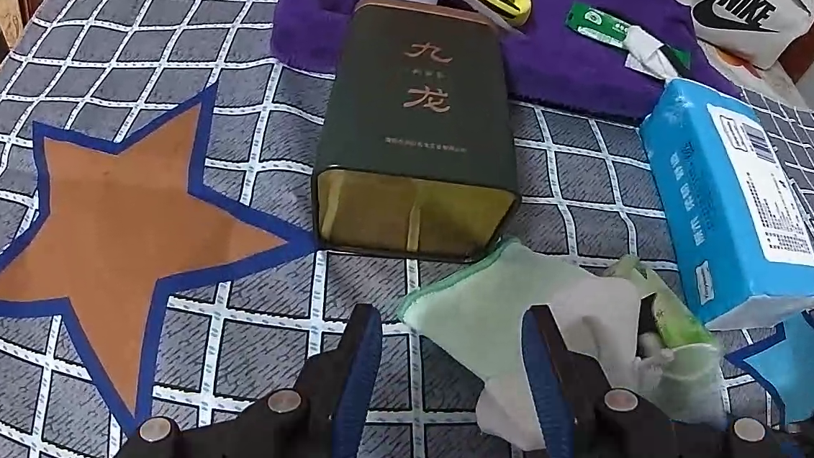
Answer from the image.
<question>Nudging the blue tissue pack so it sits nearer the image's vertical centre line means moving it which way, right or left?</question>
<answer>left</answer>
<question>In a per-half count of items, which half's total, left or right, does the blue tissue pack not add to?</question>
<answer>left</answer>
